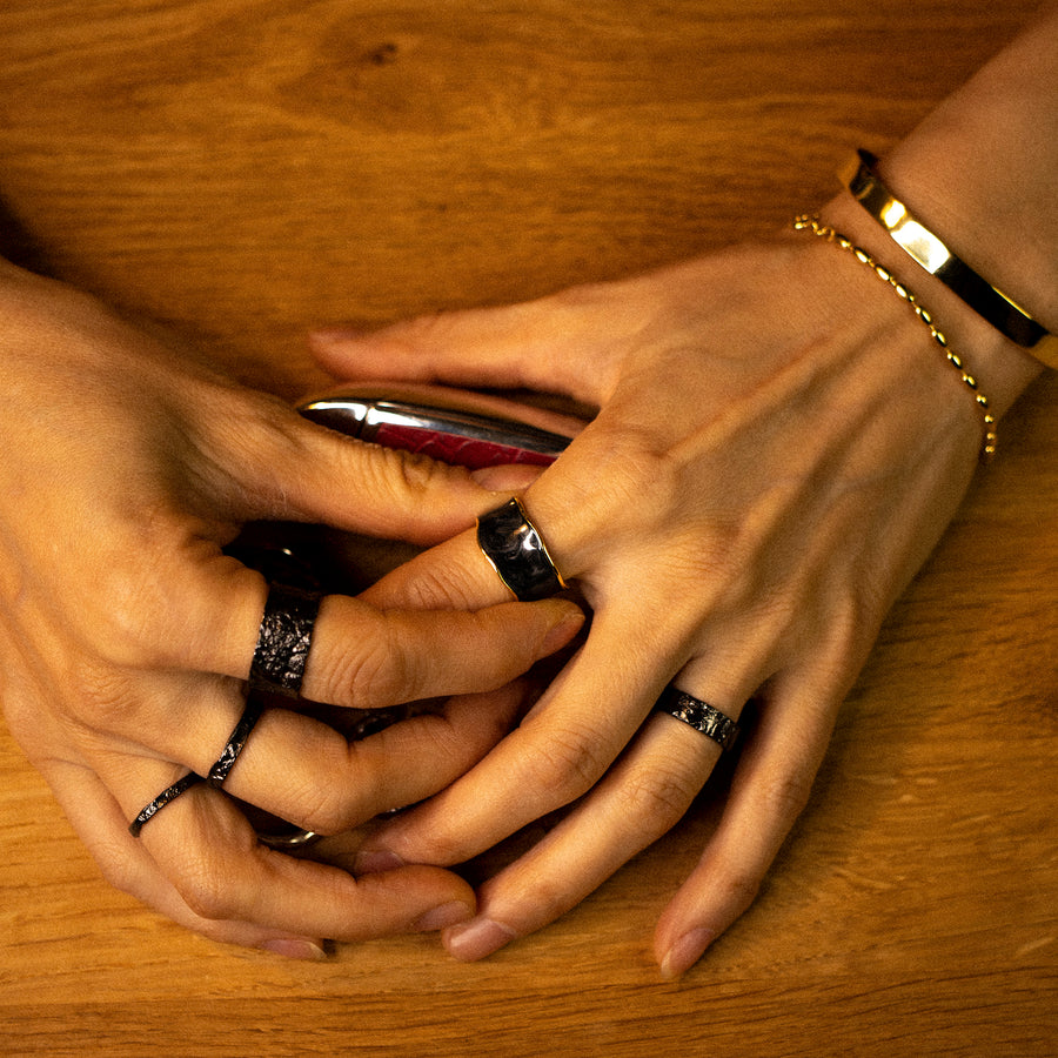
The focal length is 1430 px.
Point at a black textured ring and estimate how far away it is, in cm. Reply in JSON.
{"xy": [283, 641], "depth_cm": 26.2}
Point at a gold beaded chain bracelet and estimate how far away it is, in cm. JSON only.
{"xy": [918, 310], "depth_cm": 29.9}
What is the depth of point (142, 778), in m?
0.278
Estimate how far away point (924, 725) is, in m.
0.300
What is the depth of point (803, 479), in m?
0.291
